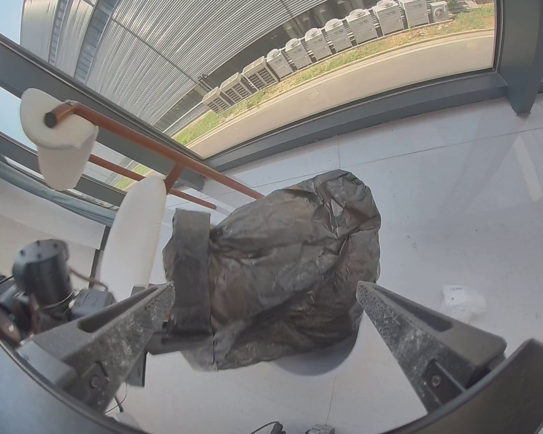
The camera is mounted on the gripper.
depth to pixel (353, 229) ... 25 centimetres.
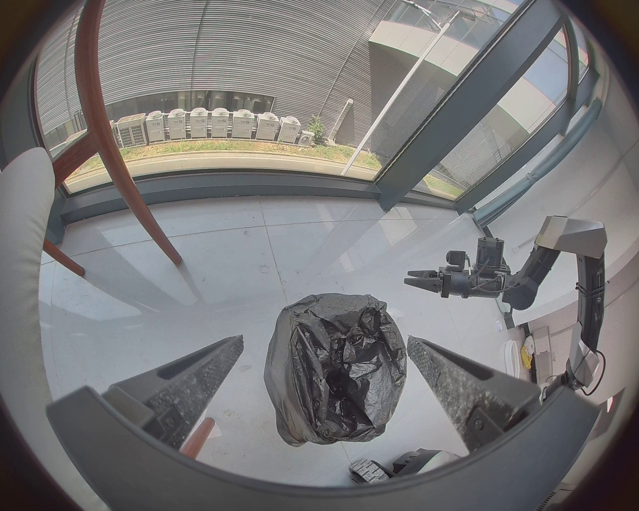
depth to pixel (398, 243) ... 84 centimetres.
